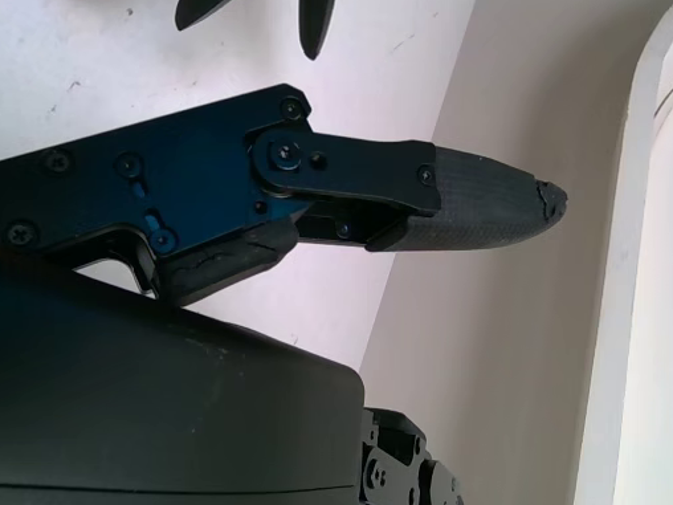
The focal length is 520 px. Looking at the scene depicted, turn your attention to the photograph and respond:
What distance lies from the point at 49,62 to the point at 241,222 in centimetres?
19.1

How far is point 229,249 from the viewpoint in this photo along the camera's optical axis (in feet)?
0.28

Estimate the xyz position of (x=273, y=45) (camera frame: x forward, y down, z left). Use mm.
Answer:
(369, -148, 45)

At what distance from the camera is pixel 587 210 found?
84.1cm

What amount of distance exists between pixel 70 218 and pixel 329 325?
0.51m

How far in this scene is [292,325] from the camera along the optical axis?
1.601ft

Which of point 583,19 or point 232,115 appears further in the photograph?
point 583,19

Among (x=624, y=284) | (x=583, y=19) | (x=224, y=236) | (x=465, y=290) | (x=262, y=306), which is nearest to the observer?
(x=224, y=236)

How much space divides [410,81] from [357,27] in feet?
0.61

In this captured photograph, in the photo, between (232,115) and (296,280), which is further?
(296,280)

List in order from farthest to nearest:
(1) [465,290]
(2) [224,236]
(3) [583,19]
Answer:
(3) [583,19] → (1) [465,290] → (2) [224,236]

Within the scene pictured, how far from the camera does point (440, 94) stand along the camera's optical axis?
0.81 m

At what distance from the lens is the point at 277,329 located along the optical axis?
463mm

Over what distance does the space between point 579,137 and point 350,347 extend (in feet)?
1.82

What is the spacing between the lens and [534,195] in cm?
10.8

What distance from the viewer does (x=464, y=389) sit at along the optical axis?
0.74m

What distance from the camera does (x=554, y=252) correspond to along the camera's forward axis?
0.82 metres

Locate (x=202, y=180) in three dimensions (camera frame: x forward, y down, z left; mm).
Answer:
(82, -11, 21)

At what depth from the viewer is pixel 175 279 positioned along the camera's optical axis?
0.08 meters

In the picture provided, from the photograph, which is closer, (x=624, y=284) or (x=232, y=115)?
(x=232, y=115)

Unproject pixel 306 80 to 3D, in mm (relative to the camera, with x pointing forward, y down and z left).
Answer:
(420, -140, 24)

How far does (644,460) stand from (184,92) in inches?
31.58
